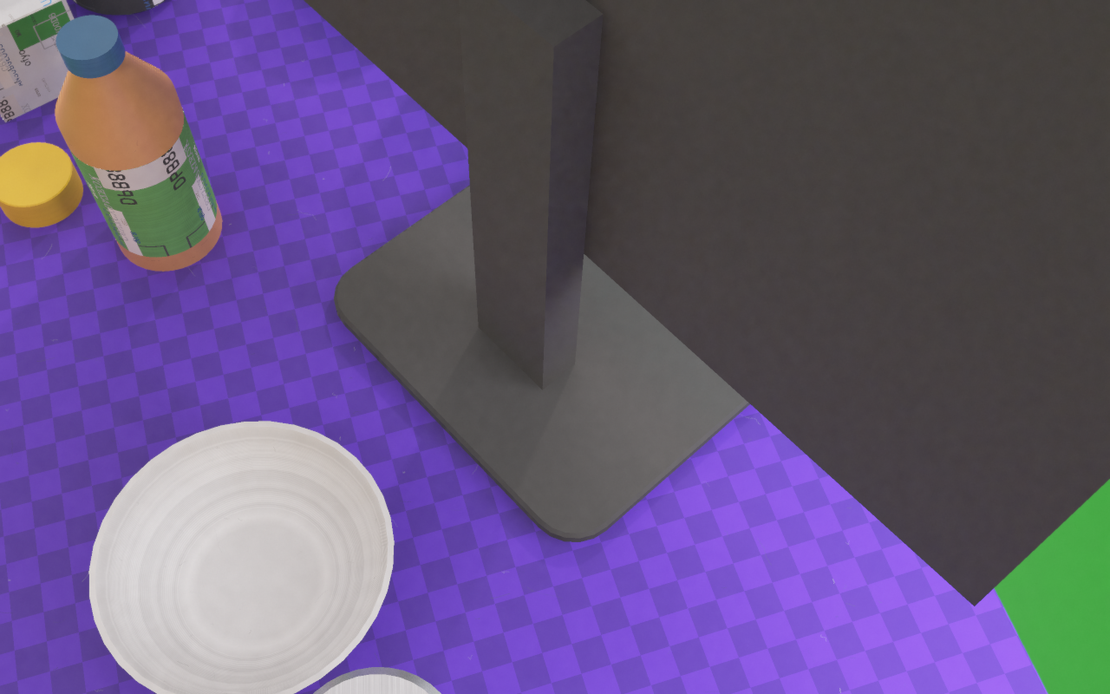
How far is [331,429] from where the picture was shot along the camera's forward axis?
2.197ft

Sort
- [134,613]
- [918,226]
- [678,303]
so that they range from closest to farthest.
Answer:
[918,226]
[678,303]
[134,613]

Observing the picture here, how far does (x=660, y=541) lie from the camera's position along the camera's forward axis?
2.106 ft

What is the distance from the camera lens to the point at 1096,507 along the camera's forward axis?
160.5cm

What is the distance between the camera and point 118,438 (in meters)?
0.664

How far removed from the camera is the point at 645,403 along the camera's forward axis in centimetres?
67.1

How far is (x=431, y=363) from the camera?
0.681 metres

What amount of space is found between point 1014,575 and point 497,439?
1.121m

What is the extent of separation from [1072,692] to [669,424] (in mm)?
1069

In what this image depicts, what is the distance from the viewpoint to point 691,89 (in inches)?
17.21

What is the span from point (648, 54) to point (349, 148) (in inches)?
14.35

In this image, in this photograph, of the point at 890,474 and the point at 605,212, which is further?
the point at 605,212

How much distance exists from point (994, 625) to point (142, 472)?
1.461 feet

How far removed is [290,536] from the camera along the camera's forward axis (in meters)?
0.634

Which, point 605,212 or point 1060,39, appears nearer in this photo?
point 1060,39

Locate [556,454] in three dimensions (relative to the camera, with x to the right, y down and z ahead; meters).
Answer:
(0.001, 0.058, 0.655)

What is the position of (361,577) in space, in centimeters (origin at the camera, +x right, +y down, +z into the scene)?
(-9.9, 11.7, 61.1)
